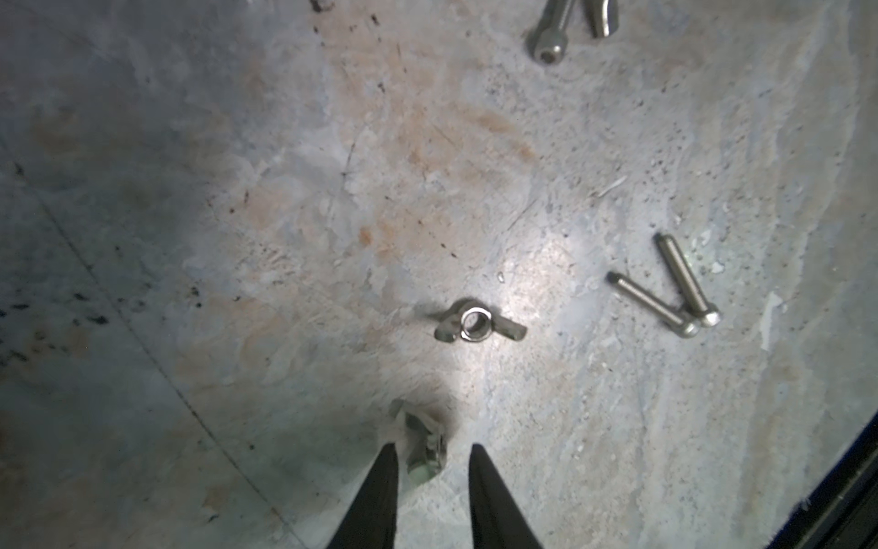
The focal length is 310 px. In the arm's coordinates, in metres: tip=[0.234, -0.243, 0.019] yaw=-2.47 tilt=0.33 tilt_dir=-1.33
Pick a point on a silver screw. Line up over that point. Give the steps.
Silver screw: pixel (550, 48)
Spot straight below the gripper: (432, 436)
Offset right in the image ≈ 0.034 m
Offset up in the image ≈ 0.111 m
Image right, in the arm's axes = (cos(yaw), sin(yaw)) = (cos(-2.47), sin(-2.47)) = (-0.783, -0.622)
Image up, in the arm's axes = (-sin(yaw), cos(yaw)) = (0.622, -0.783)
Move = offset right × image right + offset up × image up = 0.034 × (-0.783, -0.622) + 0.111 × (0.622, -0.783) = (0.042, -0.108) m
Goal = tip + move = (0.234, -0.243) + (0.042, -0.108) = (0.276, -0.351) m
Distance to move = √(0.042² + (-0.108)²) = 0.116 m
Lined up already (within 0.02 m)? 0.116 ≥ 0.02, so no
